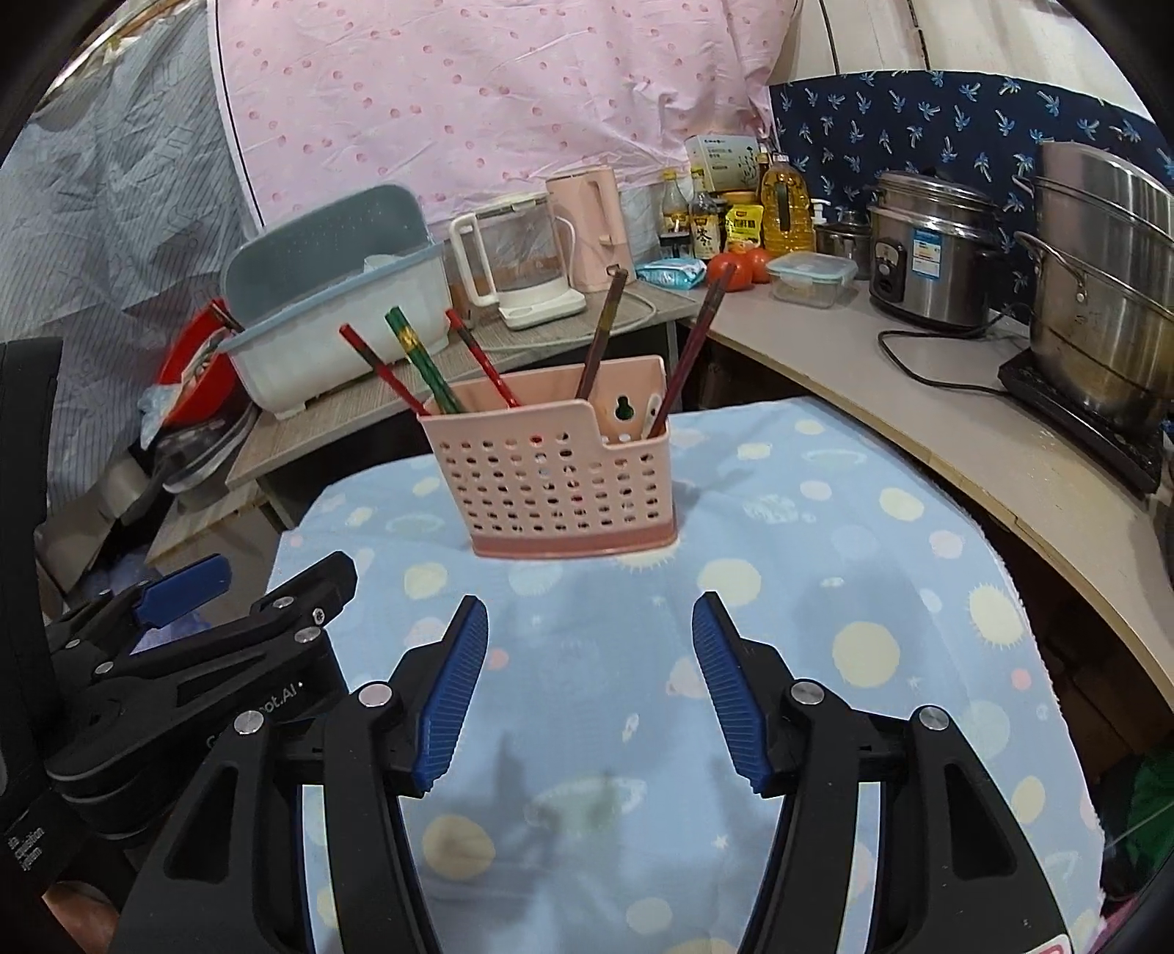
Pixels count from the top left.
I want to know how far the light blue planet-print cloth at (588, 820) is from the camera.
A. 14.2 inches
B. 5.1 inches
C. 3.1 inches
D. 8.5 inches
D. 8.5 inches
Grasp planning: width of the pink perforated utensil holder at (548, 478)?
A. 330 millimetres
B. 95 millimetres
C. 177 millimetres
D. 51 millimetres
C. 177 millimetres
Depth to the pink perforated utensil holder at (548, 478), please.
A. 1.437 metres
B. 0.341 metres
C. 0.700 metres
B. 0.341 metres
